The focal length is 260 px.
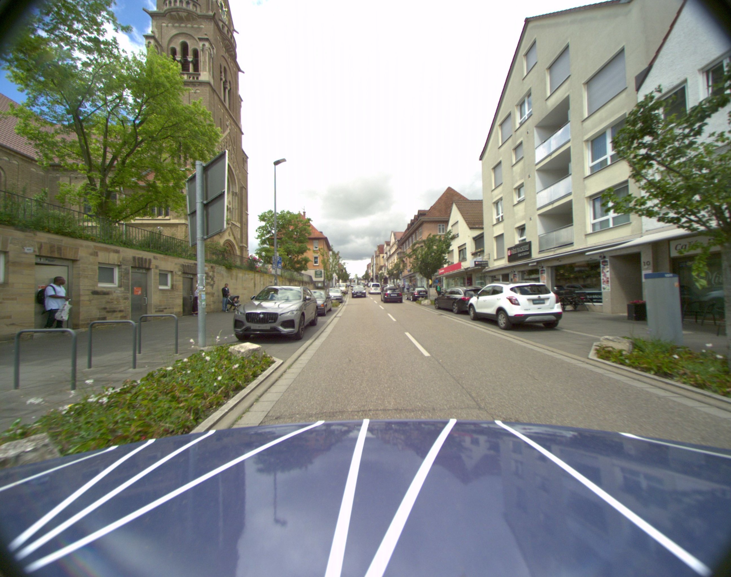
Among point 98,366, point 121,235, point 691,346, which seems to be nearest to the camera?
point 98,366

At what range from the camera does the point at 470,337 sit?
788 centimetres

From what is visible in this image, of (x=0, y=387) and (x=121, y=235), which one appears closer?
(x=0, y=387)

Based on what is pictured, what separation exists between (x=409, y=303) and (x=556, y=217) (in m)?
11.7

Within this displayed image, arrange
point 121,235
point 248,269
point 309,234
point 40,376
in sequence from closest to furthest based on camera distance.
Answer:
point 40,376 → point 121,235 → point 248,269 → point 309,234

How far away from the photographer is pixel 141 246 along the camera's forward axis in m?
11.7

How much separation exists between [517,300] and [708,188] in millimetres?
4905

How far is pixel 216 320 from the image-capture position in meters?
12.3

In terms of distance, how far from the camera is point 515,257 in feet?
57.8

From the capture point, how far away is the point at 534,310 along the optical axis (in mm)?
8012

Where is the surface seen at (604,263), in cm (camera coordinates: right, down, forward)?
(1054, -124, 1140)

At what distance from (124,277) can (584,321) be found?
18.0 m

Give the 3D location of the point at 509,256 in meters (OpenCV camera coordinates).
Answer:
(10.21, -2.53, 18.42)

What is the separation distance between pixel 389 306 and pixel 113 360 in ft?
50.1

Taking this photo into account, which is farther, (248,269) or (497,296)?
(248,269)

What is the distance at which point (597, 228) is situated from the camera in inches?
479

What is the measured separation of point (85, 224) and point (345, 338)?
11.2 metres

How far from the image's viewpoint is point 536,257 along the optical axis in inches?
612

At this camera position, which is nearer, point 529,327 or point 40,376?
point 40,376

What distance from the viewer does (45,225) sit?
7.80m

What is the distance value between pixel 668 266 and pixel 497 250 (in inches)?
443

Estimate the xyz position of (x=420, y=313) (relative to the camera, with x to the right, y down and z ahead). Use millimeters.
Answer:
(2979, 1266, 14400)

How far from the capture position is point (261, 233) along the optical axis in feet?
148
